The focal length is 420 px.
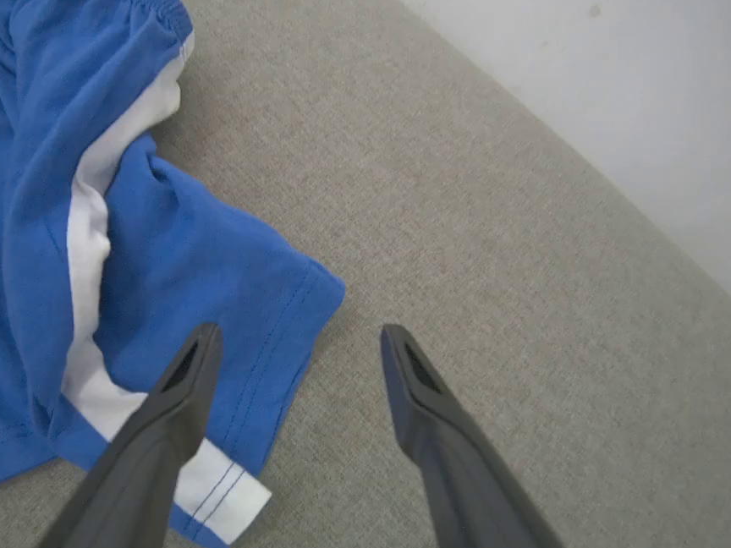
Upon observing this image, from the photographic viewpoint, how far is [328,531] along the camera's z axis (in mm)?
175

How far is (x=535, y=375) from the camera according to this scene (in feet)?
0.794

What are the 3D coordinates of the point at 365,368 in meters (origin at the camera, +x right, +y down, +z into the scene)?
(-0.001, 0.046, 0.206)

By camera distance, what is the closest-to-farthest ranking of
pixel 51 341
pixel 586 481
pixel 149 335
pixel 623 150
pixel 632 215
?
1. pixel 51 341
2. pixel 149 335
3. pixel 586 481
4. pixel 632 215
5. pixel 623 150

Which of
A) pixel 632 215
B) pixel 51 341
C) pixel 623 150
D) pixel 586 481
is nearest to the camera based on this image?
pixel 51 341

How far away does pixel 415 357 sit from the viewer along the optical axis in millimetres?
99

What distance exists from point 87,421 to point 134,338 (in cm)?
3.7

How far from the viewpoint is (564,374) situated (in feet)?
0.821

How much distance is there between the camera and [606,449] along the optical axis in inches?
9.43

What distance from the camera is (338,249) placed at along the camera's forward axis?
228 millimetres

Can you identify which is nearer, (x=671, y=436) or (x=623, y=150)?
(x=671, y=436)

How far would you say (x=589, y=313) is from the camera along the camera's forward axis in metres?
0.280

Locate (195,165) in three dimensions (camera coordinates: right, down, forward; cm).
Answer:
(-9.1, -5.9, 21.5)

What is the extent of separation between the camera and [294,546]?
0.168 meters

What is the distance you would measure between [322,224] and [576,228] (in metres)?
0.192

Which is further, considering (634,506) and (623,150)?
(623,150)

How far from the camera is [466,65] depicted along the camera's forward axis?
36.8cm

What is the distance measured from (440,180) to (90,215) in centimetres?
20.7

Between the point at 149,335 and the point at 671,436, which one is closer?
the point at 149,335

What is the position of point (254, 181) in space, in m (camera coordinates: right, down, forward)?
(-0.061, -0.051, 0.225)

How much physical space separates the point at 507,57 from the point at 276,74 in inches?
12.44

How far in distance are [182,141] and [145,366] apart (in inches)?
4.93

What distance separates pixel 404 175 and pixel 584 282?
13.6cm
